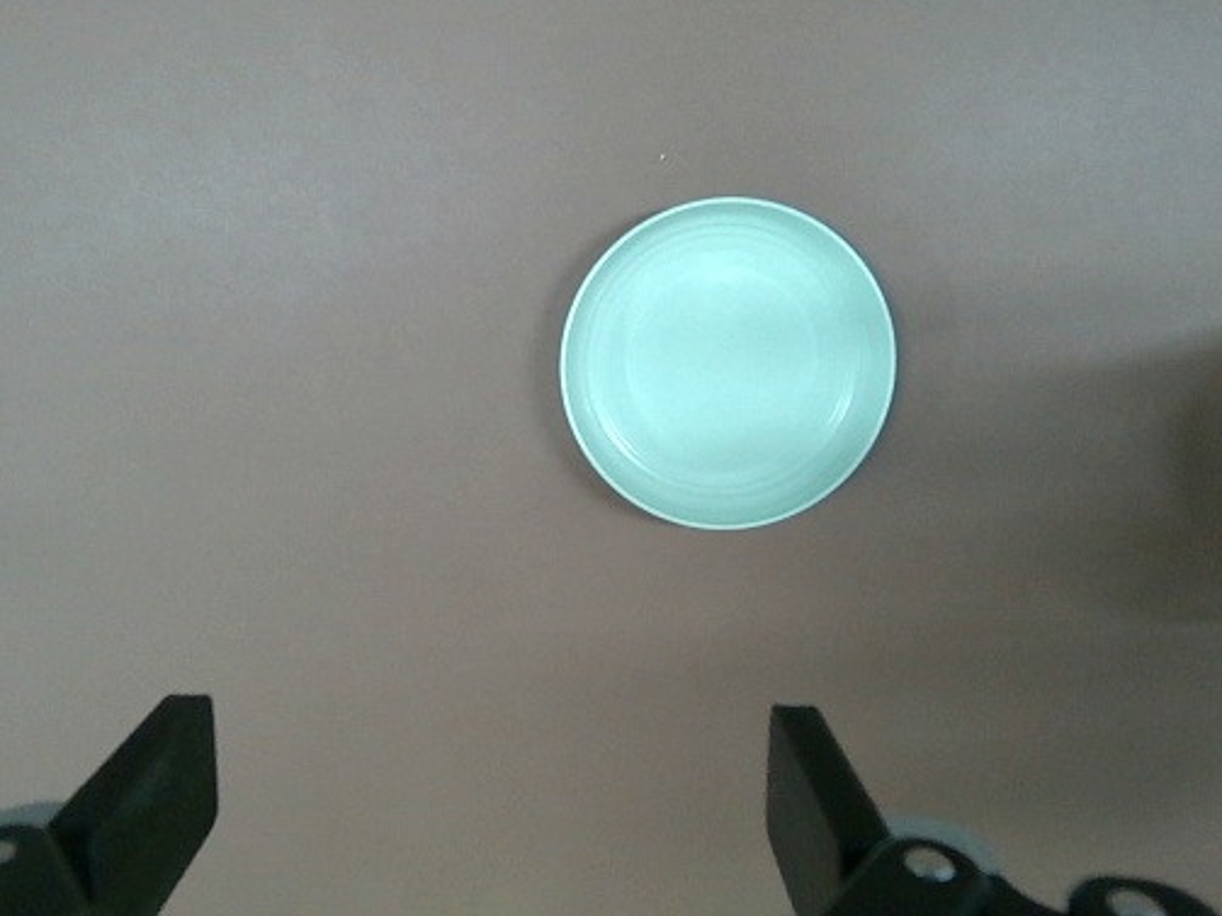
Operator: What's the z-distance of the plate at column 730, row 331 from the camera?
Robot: 53.7 cm
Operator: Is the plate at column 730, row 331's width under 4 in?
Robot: nope
